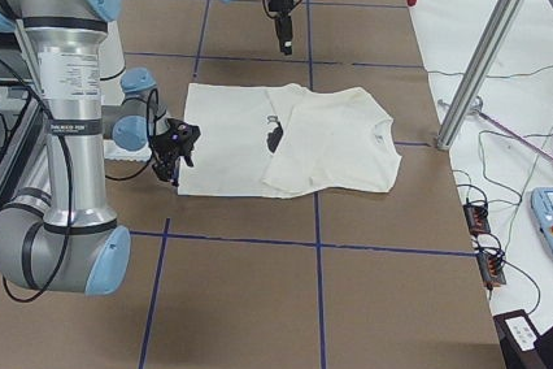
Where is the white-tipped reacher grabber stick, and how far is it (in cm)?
(478, 105), 169.6 cm
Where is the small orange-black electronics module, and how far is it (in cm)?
(477, 217), 138.2 cm
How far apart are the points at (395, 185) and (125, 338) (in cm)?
84.8
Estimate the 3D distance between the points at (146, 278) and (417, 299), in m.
0.658
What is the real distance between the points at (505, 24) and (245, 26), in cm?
98.8
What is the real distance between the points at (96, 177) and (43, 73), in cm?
16.1
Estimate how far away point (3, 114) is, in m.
2.585
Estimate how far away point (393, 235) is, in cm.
125.8
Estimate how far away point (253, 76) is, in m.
1.646
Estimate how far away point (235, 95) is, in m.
1.585
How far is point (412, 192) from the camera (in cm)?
134.7
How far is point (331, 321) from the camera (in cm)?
111.7
